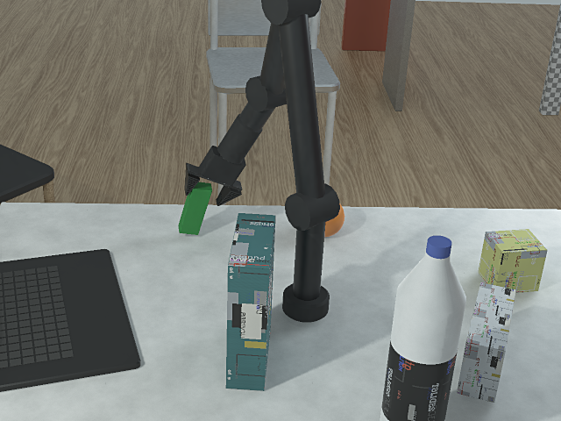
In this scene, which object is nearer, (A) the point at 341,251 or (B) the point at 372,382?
(B) the point at 372,382

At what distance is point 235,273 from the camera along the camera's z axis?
116.0 cm

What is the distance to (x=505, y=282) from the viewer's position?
1500 mm

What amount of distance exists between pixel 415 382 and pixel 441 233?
2.078 feet

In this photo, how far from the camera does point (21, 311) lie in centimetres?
138.2

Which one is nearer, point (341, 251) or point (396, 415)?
point (396, 415)

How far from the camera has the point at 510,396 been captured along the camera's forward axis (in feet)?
4.167

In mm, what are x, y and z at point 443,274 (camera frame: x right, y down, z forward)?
(201, 78, 1047)

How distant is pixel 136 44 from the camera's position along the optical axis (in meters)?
4.661

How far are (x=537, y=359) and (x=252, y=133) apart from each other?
603mm

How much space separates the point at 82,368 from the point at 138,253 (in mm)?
351

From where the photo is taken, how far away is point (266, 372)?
1.288 metres

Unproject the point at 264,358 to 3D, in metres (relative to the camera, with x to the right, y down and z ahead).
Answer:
(-0.023, 0.213, 1.228)

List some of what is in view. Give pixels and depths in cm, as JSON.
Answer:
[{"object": "box", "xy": [250, 301], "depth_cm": 118.1}, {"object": "bottle", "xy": [424, 338], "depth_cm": 106.6}]

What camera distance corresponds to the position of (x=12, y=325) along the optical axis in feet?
4.424

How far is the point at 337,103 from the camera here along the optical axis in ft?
13.193

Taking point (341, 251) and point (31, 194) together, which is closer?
point (341, 251)

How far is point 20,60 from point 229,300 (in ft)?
11.583
